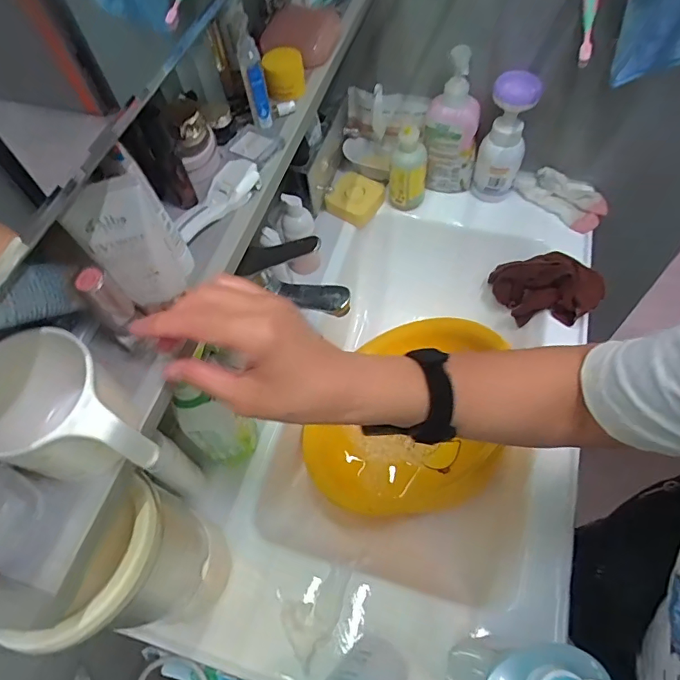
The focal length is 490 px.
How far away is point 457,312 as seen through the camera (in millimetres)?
852

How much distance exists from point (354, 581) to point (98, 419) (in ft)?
1.302

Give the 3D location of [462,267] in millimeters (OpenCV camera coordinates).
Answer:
(210, -125, 831)

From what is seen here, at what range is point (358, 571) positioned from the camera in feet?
1.823

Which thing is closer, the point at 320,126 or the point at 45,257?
the point at 45,257

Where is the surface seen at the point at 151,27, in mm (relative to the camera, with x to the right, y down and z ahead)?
(-276, -458, 715)

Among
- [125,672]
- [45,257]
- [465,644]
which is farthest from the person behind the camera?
[125,672]

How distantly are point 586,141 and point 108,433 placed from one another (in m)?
0.798

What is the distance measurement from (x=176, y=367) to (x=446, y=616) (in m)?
0.412

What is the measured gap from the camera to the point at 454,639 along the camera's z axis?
50.9 cm

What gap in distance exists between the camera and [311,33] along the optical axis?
0.501 metres

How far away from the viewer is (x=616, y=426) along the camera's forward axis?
36.0 centimetres

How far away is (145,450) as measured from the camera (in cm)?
28.7

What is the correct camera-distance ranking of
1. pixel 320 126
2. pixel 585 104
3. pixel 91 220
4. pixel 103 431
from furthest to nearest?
pixel 320 126
pixel 585 104
pixel 91 220
pixel 103 431

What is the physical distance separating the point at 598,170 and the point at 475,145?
22.3 centimetres

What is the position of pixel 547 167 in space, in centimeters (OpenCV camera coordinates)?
(35.1, -29.1, 82.0)

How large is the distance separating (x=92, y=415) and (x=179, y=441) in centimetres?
29.4

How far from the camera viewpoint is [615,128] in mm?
729

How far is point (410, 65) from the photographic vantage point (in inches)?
33.89

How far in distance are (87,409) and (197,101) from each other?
327 millimetres

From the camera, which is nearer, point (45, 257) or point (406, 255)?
point (45, 257)

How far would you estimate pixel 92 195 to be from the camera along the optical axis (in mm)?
273

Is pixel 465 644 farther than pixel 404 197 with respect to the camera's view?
No
